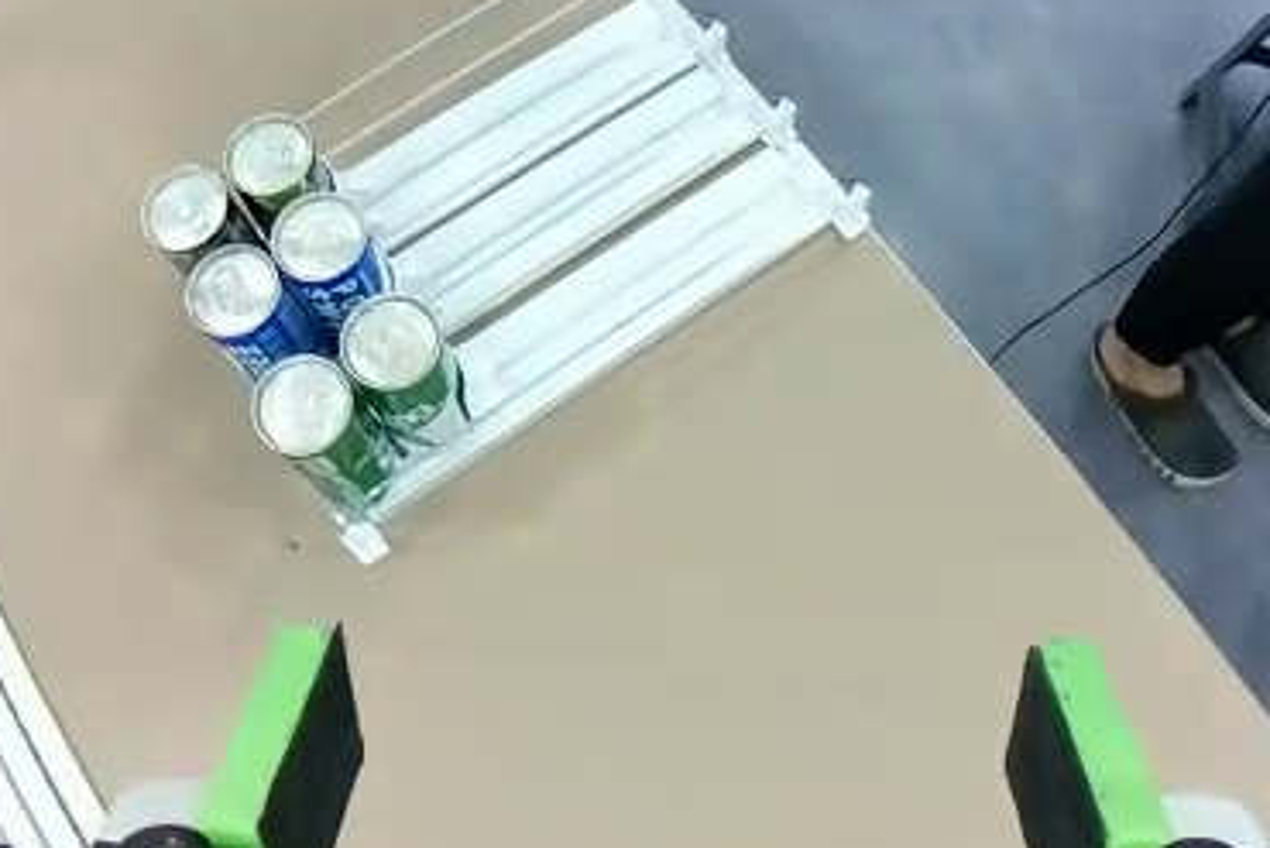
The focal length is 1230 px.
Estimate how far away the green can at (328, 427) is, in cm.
61.5
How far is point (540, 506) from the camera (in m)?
0.718
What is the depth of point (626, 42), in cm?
82.8
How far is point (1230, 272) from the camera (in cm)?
123.6
